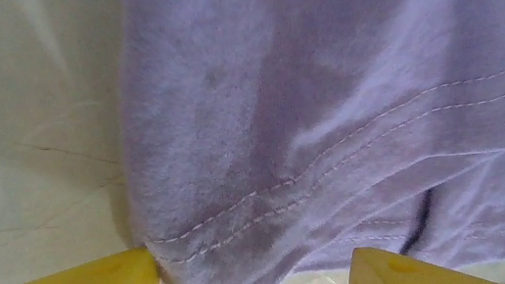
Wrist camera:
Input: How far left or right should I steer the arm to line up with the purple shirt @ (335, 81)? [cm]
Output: 1.8 to the right
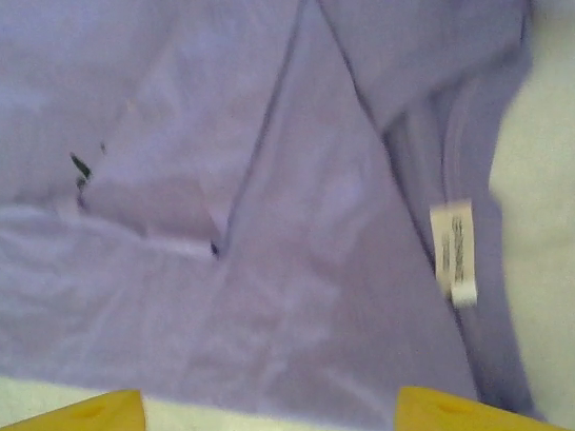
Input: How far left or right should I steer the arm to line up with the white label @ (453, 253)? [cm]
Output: 8.6 to the right
